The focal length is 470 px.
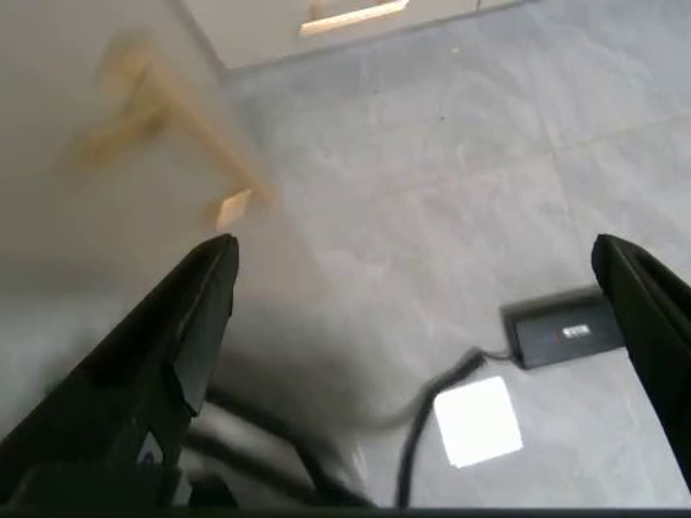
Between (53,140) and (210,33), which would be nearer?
(210,33)

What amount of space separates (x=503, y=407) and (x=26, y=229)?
2.942ft

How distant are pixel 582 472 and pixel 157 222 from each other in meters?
0.860

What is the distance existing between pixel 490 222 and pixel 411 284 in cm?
18.1

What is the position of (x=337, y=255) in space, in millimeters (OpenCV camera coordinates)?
(-12, -6, 844)

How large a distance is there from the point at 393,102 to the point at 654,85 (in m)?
0.491

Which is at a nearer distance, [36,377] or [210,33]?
[210,33]

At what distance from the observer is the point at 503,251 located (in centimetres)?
82.3

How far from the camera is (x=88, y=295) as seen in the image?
865 mm

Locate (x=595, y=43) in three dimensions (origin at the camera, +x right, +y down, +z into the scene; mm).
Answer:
(473, -408, 855)

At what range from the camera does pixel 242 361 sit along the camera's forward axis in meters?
0.834

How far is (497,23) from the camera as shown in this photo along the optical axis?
0.871m

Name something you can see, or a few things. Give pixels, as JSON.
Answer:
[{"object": "brass handle", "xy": [164, 117]}]

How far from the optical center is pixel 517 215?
0.830m

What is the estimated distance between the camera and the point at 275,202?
33.99 inches

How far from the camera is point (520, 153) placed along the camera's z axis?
2.768 feet

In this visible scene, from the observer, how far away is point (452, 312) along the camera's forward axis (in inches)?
32.18
